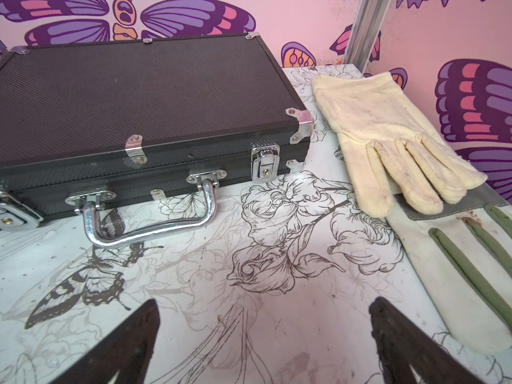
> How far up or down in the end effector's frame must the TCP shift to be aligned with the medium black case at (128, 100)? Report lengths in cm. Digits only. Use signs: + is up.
+6.7
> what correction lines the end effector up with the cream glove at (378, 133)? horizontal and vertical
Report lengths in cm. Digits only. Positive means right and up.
[+12.8, +3.0]
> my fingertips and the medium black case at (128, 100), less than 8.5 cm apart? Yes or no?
No.
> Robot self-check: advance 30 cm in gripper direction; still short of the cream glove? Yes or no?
No.
